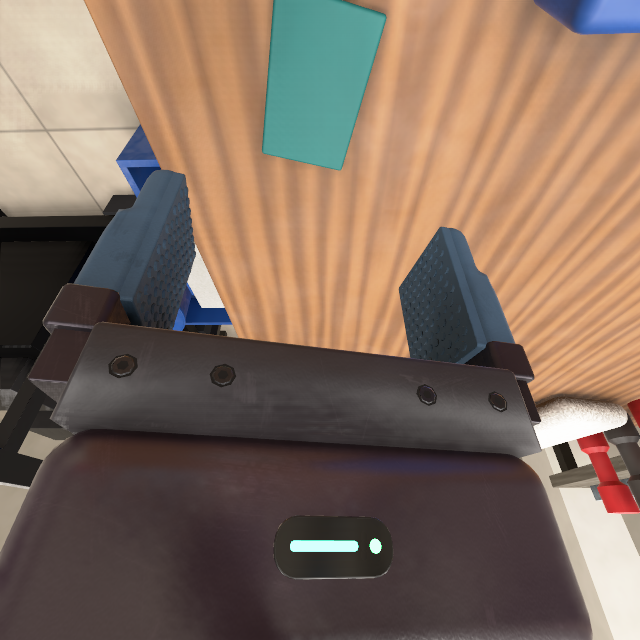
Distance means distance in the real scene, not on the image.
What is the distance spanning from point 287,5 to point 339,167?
0.093 meters

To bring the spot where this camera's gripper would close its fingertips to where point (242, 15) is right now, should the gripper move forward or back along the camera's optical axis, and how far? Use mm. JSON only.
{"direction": "forward", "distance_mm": 46}

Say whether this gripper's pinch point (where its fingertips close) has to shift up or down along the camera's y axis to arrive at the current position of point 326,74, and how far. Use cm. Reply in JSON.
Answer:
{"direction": "up", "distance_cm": 11.5}

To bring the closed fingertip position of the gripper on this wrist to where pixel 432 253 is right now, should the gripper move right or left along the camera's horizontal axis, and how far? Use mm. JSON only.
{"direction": "right", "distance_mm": 47}

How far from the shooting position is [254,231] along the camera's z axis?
296 millimetres

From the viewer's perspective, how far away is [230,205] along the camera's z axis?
0.895 ft

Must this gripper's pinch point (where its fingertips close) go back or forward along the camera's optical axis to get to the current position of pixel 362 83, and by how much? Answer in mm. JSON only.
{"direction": "forward", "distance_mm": 68}

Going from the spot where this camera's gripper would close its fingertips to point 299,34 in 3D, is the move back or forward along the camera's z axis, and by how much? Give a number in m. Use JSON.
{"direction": "forward", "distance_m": 0.049}

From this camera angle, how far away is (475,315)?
9.8cm

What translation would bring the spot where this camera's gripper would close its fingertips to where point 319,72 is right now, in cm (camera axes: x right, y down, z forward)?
(0.3, -11.6, 6.3)

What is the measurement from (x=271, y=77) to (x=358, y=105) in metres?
0.056

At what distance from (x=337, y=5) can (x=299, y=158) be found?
8.5 centimetres

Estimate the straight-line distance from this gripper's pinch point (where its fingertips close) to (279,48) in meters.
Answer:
0.135

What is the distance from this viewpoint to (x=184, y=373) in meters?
0.061

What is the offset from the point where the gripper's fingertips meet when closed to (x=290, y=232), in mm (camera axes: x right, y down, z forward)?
(-24, -49, 168)

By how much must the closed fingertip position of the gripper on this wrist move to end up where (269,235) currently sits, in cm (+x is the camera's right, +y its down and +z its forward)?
(-4.4, -4.7, 17.2)

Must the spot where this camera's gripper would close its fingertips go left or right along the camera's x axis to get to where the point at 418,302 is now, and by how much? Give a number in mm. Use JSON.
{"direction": "right", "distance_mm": 43}

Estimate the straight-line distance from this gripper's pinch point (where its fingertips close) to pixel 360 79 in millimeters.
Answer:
134

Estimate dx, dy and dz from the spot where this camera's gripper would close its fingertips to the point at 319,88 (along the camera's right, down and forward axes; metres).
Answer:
(0.003, -0.111, 0.070)

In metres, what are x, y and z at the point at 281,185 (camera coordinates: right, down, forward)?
(-0.031, -0.107, 0.257)
